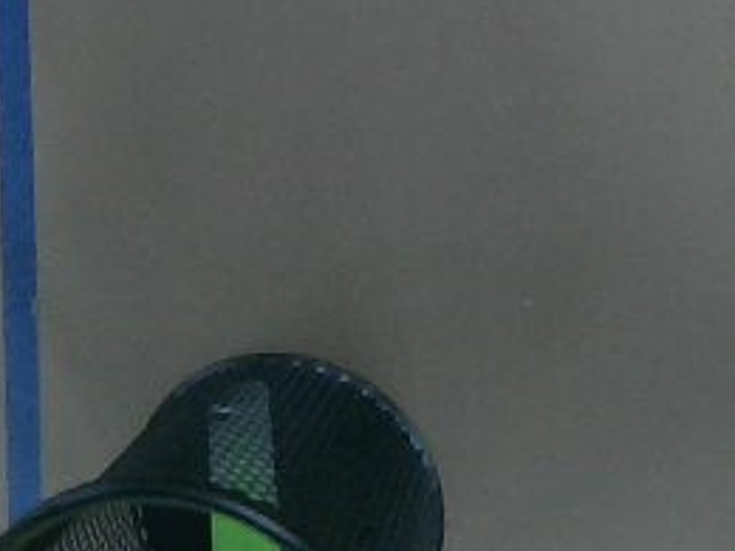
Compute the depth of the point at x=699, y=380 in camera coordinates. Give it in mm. 311mm from the camera.
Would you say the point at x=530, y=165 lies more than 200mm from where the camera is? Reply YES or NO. YES
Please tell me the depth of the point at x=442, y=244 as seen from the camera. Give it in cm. 30.9cm, roughly.
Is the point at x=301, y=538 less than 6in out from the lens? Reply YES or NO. NO
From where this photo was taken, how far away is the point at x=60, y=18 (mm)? About 307mm.
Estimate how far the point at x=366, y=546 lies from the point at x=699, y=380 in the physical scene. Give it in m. Around 0.092m, point to point.
